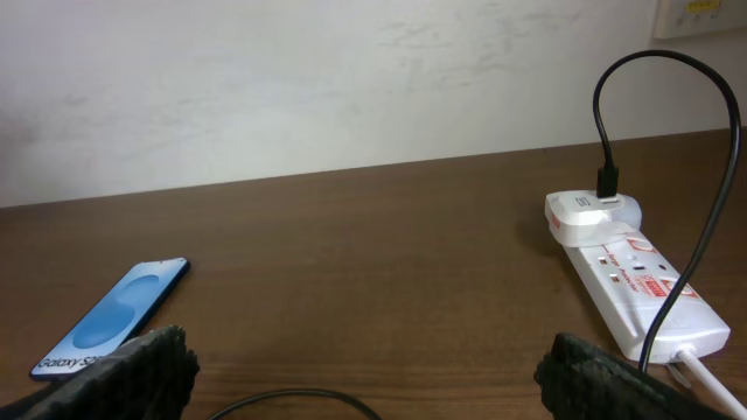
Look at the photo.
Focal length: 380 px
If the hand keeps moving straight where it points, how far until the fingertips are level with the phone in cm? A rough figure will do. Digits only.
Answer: 23
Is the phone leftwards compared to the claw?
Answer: yes
